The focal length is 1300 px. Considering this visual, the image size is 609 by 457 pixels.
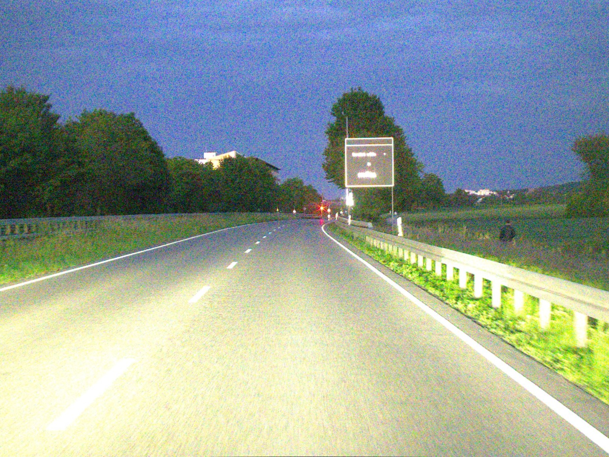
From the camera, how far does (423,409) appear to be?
9763mm

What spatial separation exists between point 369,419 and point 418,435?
0.63m

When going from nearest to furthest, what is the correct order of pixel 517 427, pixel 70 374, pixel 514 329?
1. pixel 517 427
2. pixel 70 374
3. pixel 514 329

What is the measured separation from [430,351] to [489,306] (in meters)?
6.28

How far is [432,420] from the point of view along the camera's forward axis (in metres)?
9.34

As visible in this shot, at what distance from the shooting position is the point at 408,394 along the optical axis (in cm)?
1072

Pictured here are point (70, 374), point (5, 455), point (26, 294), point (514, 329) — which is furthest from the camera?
point (26, 294)

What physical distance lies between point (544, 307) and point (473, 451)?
33.3 feet

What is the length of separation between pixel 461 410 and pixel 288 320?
7.79 meters

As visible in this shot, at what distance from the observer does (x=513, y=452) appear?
8.14m

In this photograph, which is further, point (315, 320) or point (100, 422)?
point (315, 320)

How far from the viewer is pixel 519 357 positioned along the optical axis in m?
13.3

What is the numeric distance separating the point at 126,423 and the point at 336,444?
165 centimetres

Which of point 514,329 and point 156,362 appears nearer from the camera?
point 156,362

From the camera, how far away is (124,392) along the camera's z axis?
10624 millimetres

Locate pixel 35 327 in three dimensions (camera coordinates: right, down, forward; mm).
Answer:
(-3302, 1207, 16009)

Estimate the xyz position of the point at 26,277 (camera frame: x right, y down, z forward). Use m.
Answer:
(-5.56, 0.97, 26.11)

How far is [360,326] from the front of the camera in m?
16.6

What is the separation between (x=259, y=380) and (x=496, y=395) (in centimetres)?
210

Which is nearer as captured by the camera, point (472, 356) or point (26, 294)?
point (472, 356)

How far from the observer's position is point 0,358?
13.0 meters

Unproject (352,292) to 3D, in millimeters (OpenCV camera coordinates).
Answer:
(856, 1125, 23121)

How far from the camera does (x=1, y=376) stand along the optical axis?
1156cm
